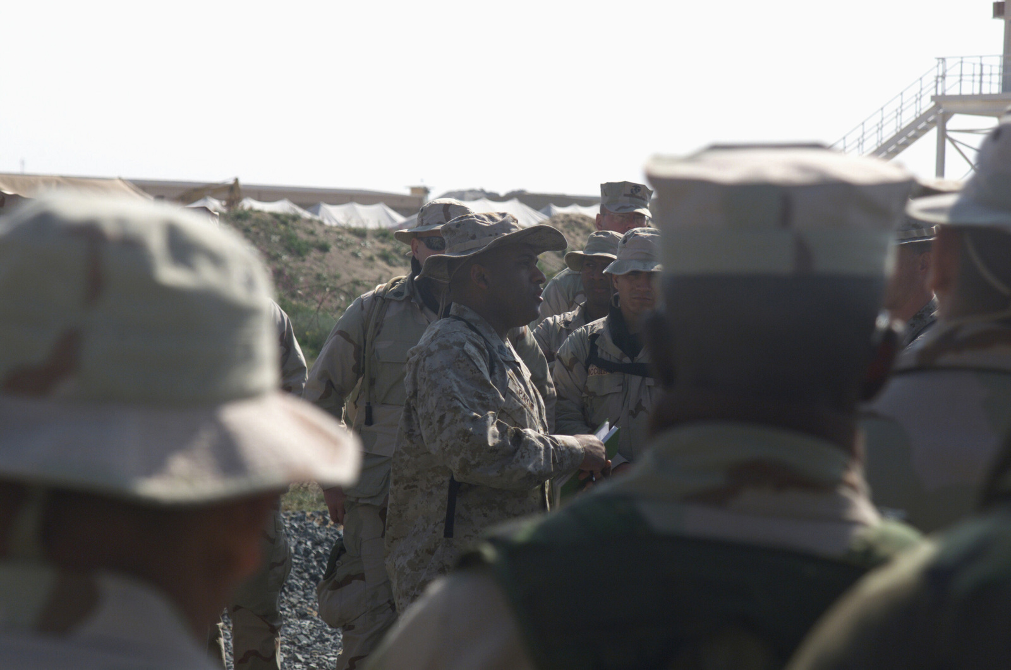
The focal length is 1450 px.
Tell me how far it is between the camouflage patrol cap at x=778, y=212 and the spot at x=91, y=325. I'd say 0.490 meters.
Tell me how far it is between the spot at x=90, y=402 and the spot at x=143, y=291. I'd say 0.082 meters.
please estimate depth for the camouflage patrol cap at x=778, y=212 1.054 meters from the camera.
